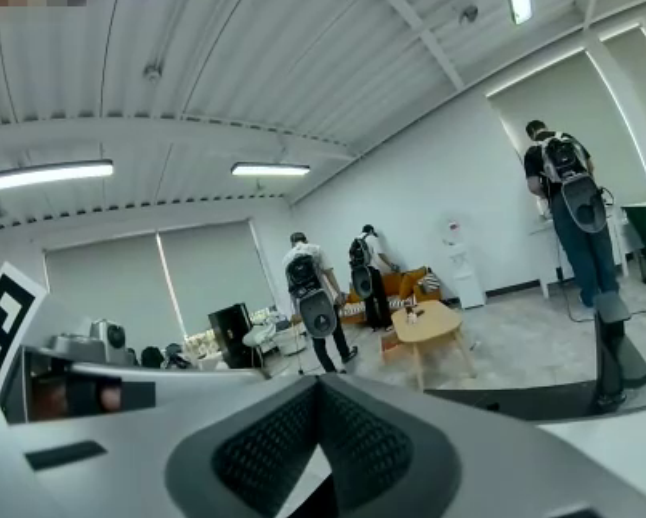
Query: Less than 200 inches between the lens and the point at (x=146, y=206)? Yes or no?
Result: yes
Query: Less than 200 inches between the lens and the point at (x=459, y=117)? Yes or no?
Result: yes
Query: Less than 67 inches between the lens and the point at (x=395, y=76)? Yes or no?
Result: no
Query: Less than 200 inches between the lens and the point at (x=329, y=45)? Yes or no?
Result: yes
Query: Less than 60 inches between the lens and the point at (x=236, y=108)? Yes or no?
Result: no
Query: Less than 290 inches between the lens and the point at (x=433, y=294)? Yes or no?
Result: yes
